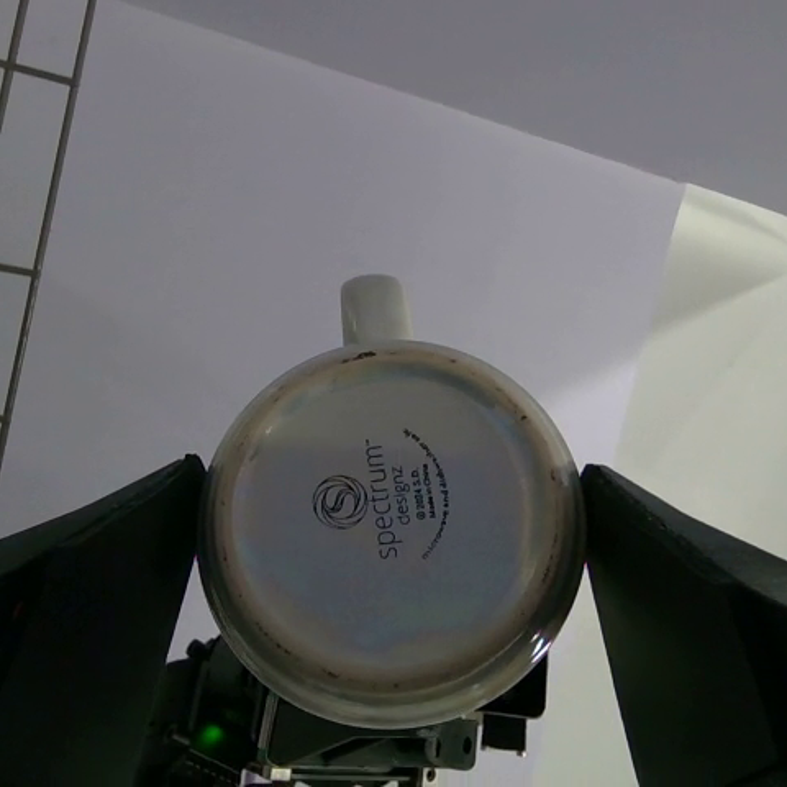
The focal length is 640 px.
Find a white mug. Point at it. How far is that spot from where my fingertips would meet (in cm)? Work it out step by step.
Where the fingertips would meet: pixel (388, 474), depth ≈ 14.9 cm
White mug: pixel (392, 540), depth ≈ 12.7 cm
Ahead = object depth - fingertip depth = 12.7 - 14.9 = -2.2 cm
Right of the fingertips ≈ 0.2 cm
Down from the fingertips ≈ 1.1 cm
Straight-line distance = √(ahead² + right² + down²) = √((-2.2)² + 0.2² + 1.1²) = 2.5 cm
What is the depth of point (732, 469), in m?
1.01
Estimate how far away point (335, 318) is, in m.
0.77
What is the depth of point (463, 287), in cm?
80.4
